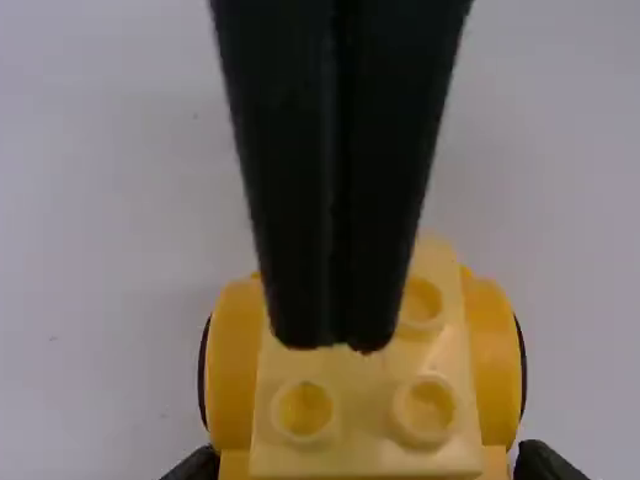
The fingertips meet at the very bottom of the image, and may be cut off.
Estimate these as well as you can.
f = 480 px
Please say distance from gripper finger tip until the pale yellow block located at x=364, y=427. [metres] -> around 0.031 m
